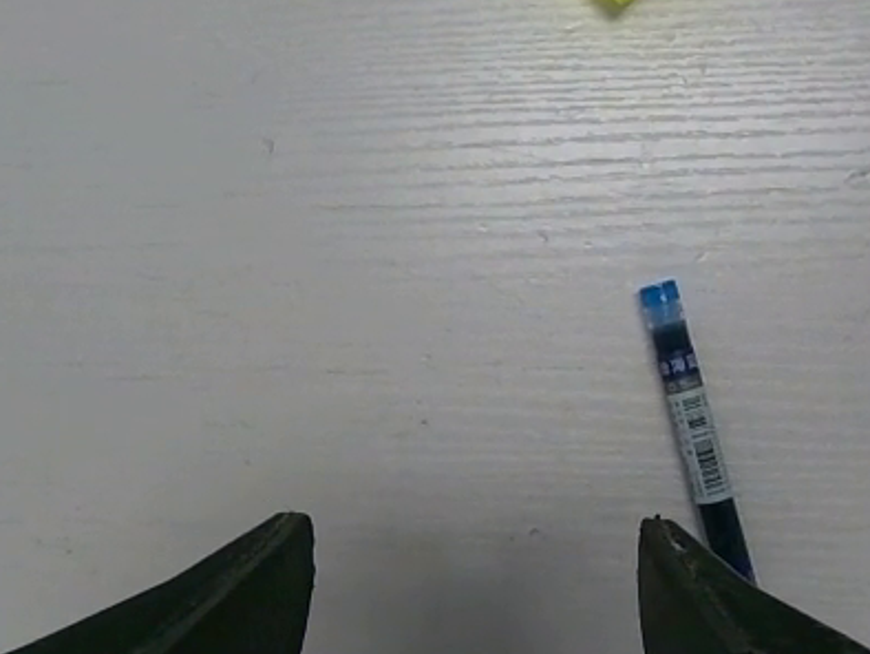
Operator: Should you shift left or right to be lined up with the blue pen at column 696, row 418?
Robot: right
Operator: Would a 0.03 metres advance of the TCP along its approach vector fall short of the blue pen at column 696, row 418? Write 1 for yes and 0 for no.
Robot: 1
